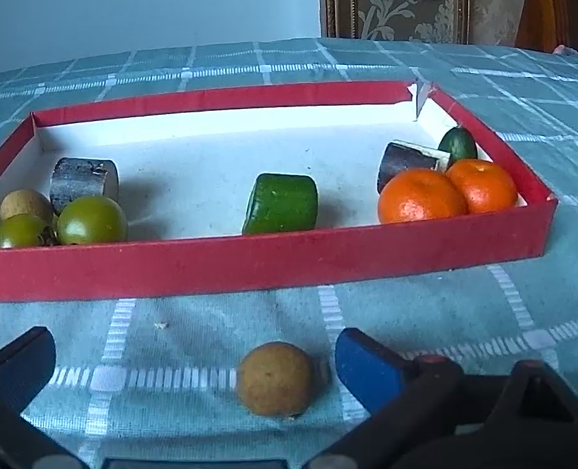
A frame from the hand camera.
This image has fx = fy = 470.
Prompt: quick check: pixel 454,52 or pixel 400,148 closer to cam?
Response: pixel 400,148

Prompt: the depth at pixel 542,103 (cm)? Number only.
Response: 46.1

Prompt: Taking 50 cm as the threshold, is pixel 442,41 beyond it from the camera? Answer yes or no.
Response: Yes.

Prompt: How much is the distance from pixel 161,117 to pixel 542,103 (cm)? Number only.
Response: 40.9

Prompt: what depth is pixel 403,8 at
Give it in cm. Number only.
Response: 91.2

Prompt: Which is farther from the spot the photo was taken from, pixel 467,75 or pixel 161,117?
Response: pixel 467,75

